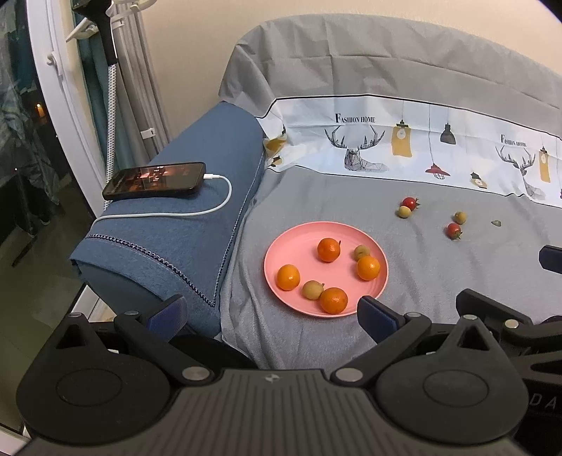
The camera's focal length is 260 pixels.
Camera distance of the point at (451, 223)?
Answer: about 454 millimeters
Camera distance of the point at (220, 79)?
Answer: about 867 millimeters
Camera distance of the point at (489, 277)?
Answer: about 358 millimeters
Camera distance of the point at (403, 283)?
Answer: about 387 millimeters
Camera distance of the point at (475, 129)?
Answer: about 612 millimeters
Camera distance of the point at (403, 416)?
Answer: about 41 millimeters
